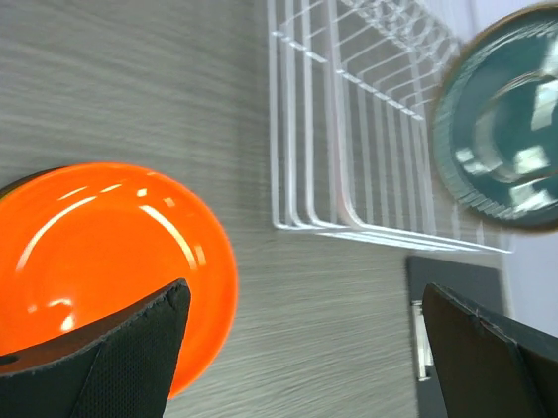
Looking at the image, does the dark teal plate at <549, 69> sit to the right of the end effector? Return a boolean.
True
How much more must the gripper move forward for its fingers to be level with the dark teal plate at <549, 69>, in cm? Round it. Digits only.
15
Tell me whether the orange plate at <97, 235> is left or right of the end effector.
left
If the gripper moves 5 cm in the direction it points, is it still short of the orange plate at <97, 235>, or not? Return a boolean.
True
